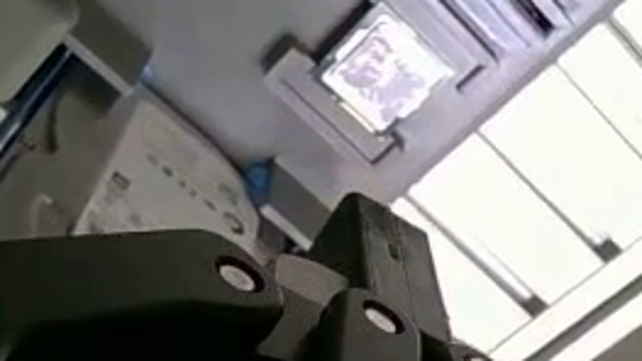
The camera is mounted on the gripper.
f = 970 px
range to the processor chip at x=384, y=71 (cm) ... 34
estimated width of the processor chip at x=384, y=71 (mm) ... 37
